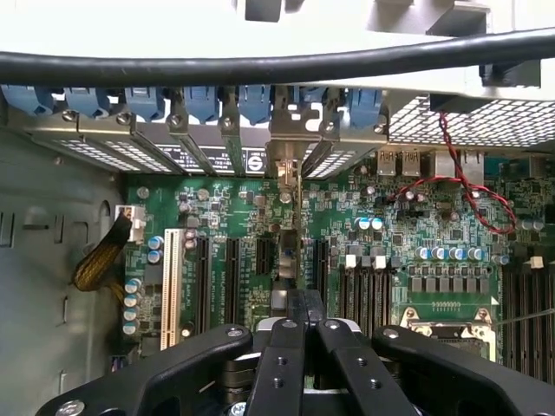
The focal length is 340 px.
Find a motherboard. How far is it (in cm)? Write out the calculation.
Location: (409, 260)
Edge pixels: (126, 255), (548, 271)
Size in the image = √((548 - 126)² + (271 - 255)²) = 422 px
True size ≈ 30.5 cm
Depth = focal length × true size / size in the image = 340 × 30.5 / 422 = 24.6 cm
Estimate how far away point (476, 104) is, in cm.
11.2
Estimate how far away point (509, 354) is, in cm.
25.0
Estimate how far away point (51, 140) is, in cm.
14.3
